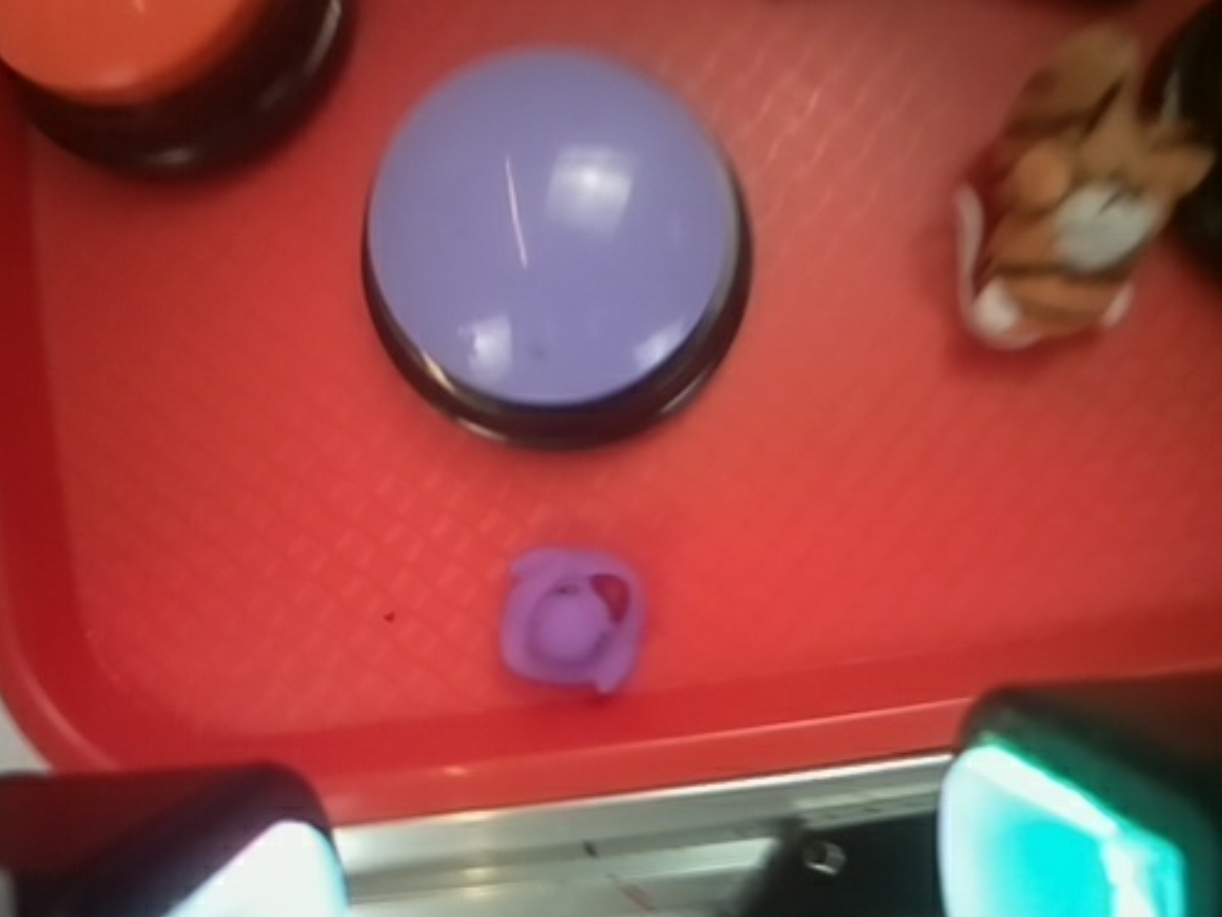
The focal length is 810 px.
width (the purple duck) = 3.1 cm
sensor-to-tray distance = 18.8 cm
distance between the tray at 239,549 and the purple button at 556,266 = 10.1 cm
